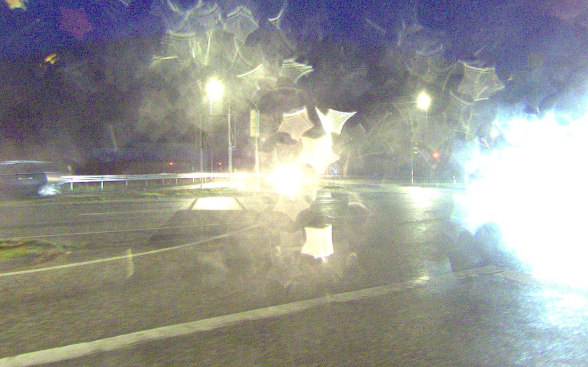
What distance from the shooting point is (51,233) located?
784 cm

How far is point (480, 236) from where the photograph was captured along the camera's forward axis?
8.89m

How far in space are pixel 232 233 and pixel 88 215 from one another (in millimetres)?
4166

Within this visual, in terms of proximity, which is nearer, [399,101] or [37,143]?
[37,143]

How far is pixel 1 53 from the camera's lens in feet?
20.5

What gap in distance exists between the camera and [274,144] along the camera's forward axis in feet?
208

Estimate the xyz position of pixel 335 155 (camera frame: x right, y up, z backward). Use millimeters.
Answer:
(2359, 1552, -25937)

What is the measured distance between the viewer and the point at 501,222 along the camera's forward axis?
1049cm

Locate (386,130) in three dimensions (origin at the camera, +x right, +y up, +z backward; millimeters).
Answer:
(7319, 4049, -36037)

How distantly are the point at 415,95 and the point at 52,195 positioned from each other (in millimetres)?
28104

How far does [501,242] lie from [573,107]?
542 inches

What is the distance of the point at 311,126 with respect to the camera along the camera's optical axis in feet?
84.4

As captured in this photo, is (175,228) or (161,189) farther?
(161,189)

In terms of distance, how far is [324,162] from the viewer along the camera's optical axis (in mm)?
25915

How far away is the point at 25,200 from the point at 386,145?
91.9 ft

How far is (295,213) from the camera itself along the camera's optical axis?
37.4ft

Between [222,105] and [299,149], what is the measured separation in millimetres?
7198

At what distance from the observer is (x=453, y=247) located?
779 cm

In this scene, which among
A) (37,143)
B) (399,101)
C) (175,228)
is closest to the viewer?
(175,228)

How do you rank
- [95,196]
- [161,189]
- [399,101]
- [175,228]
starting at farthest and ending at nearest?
[399,101]
[161,189]
[95,196]
[175,228]

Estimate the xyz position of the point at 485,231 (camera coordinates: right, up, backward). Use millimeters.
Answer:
(3879, -927, -9480)

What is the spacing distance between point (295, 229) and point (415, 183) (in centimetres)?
2824
